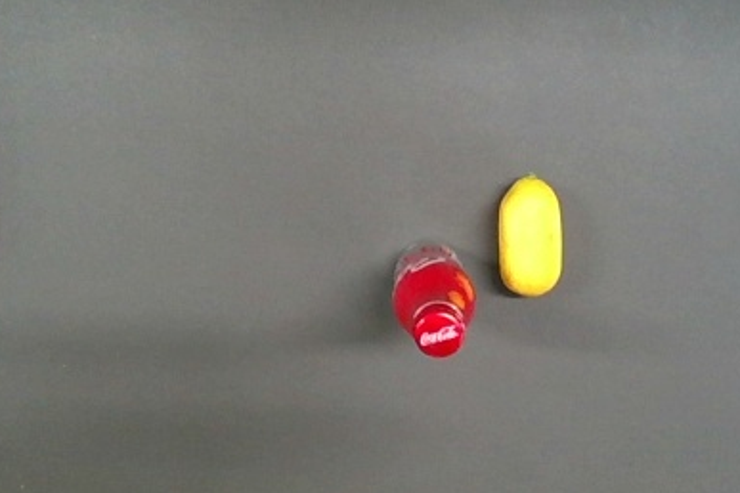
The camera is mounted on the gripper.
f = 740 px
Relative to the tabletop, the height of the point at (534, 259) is 4.7 centimetres.
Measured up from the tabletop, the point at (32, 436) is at 0.0 centimetres.
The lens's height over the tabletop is 56.8 centimetres.
